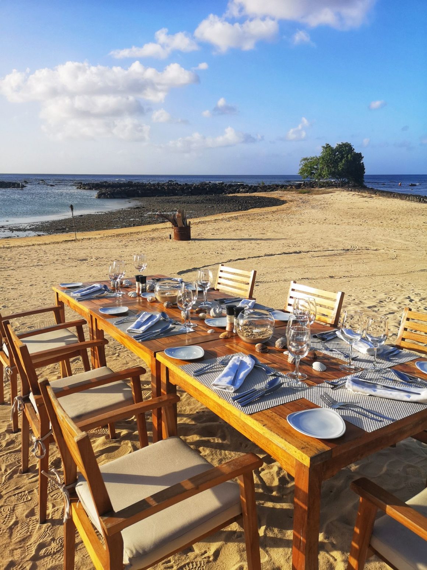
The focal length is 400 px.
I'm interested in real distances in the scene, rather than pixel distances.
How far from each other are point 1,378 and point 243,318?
2.28 metres

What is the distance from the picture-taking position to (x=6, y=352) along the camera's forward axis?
3.10 m

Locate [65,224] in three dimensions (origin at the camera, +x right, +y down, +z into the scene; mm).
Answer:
(-7379, -3014, 19828)

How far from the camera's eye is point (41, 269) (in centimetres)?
884

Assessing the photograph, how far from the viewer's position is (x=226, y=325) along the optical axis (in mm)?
2686

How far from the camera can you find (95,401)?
2.54 metres

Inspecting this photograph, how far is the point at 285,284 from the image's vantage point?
7137mm

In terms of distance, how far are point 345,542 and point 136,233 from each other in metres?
13.9

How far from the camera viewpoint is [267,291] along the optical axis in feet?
21.9

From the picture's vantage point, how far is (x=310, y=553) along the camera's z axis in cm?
149

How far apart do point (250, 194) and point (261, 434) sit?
125 feet

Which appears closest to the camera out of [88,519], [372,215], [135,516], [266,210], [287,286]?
[135,516]

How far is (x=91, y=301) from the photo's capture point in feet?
11.0

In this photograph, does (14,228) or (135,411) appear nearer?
(135,411)

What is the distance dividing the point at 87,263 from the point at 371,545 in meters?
8.69

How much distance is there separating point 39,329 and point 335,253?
26.3 feet

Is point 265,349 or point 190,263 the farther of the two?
point 190,263

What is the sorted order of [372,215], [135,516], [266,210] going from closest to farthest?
[135,516], [372,215], [266,210]

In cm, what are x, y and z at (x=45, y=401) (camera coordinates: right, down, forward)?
(-72, 50, 169)

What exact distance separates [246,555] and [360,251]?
29.7 ft

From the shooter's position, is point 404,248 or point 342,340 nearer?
point 342,340

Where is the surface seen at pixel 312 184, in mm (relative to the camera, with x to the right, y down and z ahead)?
(13019, -13189, 52312)

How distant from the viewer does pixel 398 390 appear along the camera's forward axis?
5.84 ft
